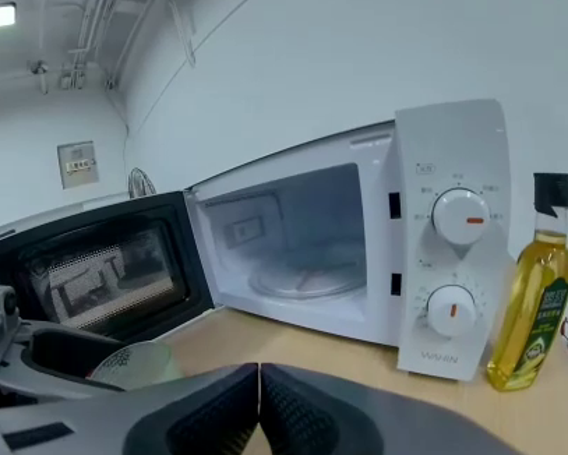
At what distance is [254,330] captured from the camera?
0.312 meters

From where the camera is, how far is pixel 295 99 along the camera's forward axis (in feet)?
3.034

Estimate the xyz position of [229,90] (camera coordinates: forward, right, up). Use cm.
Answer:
(112.4, -30.1, 81.6)

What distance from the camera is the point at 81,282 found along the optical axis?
0.226m

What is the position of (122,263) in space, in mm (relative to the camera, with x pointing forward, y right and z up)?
(277, -257, -51)

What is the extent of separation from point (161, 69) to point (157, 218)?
1.987m

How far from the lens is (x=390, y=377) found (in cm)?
18.1

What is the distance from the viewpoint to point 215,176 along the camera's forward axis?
0.308 meters

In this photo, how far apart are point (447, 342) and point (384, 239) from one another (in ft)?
0.369

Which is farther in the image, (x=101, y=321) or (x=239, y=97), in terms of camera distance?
(x=239, y=97)

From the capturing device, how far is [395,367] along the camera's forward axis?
0.626 ft

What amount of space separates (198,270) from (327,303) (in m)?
0.236

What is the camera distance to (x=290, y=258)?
1.606ft

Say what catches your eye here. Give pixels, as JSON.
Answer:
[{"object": "yellow oil bottle", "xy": [533, 304]}, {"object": "cup", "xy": [124, 364]}]

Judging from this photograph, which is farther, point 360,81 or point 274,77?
point 274,77

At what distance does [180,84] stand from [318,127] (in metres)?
1.731

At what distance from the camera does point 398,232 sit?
18.9cm

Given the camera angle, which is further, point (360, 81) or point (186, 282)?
point (360, 81)
